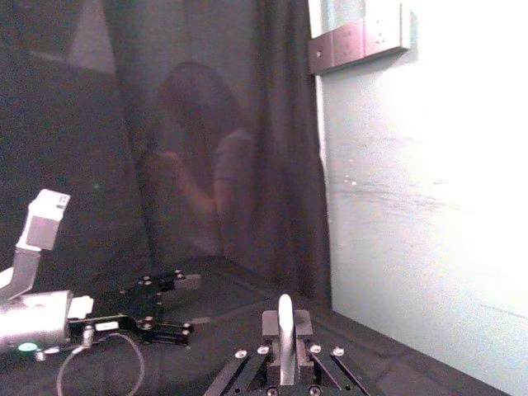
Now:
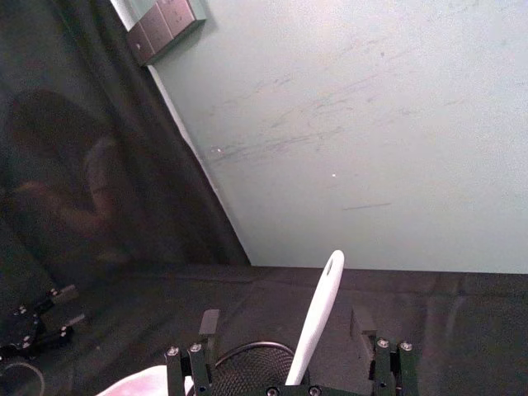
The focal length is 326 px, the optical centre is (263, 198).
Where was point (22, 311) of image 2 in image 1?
[147, 282]
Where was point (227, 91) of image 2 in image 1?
[396, 128]
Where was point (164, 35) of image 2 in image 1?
[354, 51]
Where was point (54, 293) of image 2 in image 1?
[179, 275]
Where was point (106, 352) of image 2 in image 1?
[198, 359]
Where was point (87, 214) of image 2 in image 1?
[202, 195]
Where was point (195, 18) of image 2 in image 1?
[400, 45]
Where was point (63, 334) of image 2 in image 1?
[185, 332]
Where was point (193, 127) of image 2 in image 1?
[335, 150]
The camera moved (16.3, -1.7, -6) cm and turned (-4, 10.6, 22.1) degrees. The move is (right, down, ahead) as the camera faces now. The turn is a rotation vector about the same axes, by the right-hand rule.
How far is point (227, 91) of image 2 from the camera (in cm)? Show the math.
Match in image 1: (396, 128)
Lens distortion: small
With the camera's turn undone = (396, 128) rotated by (4, -10.6, -22.1) degrees = (295, 75)
Shift in x = 295 - 227 = 68 px
Pixels from centre = 295 - 263 = 32 px
Depth = (focal length * move right - pixels from centre * move ahead) / shift = (326 * 16.3 - 32 * (-6)) / 68 = (5313.8 - (-192)) / 68 = 5505.8 / 68 = 81.0 cm
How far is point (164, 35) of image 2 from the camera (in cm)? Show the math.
Match in image 1: (354, 51)
Lens distortion: small
With the camera's turn undone = (354, 51) rotated by (4, -10.6, -22.1) degrees = (228, 13)
Shift in x = 228 - 164 = 64 px
Pixels from centre = 228 - 263 = -35 px
Depth = (focal length * move right - pixels from centre * move ahead) / shift = (326 * 16.3 - (-35) * (-6)) / 64 = (5313.8 - 210) / 64 = 5103.8 / 64 = 79.7 cm
